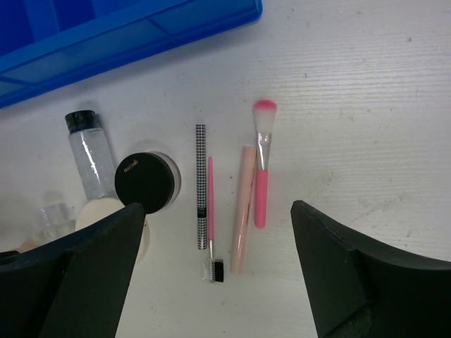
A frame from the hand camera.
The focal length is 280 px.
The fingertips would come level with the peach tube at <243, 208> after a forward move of 0.07 m.
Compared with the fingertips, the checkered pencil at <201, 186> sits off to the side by 0.02 m to the left.
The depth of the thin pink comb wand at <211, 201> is 0.28 m.
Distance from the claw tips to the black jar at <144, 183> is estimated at 0.15 m.
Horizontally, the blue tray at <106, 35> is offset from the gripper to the left.
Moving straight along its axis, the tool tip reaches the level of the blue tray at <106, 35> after 0.14 m.
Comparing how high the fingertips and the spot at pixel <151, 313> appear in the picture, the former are higher.
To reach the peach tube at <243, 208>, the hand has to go right.
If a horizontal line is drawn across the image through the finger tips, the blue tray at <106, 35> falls above it.
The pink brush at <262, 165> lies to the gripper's right.
